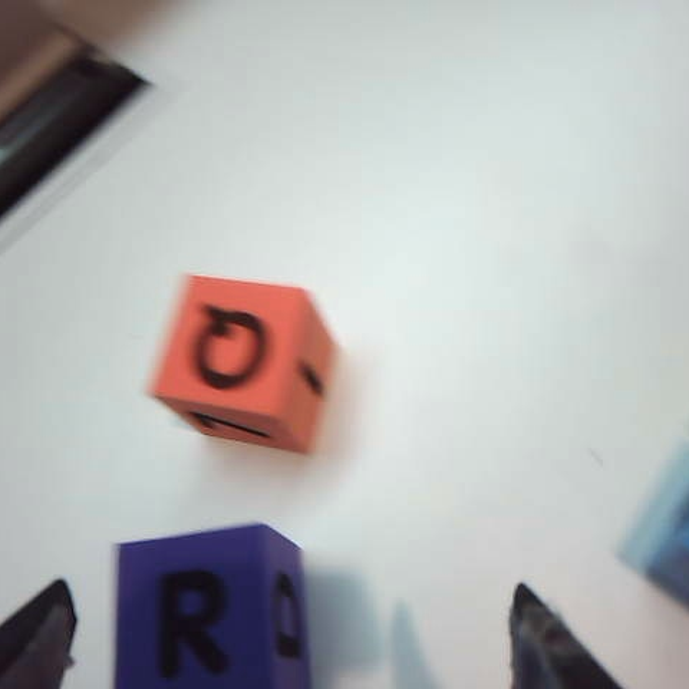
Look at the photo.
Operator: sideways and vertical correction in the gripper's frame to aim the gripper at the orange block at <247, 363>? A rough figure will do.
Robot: left by 3cm, down by 4cm
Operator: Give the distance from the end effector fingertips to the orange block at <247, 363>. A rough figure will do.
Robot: 15cm
